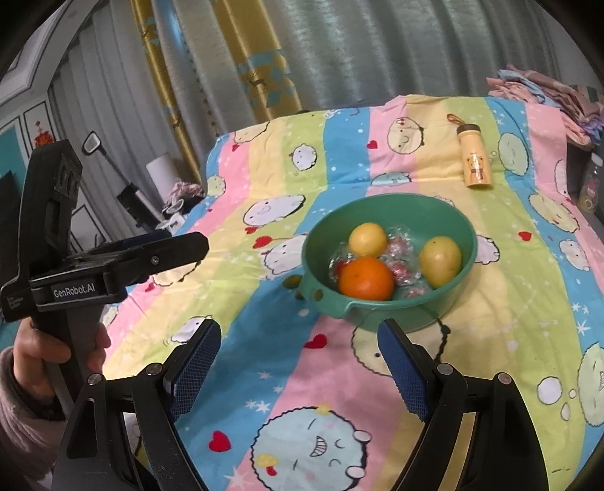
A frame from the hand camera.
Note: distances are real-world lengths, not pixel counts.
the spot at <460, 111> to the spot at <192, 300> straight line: 29 inches
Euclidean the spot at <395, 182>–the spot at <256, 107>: 32 inches
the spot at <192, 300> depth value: 15 inches
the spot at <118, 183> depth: 54 inches
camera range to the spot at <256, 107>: 37 inches
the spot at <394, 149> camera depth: 19 inches
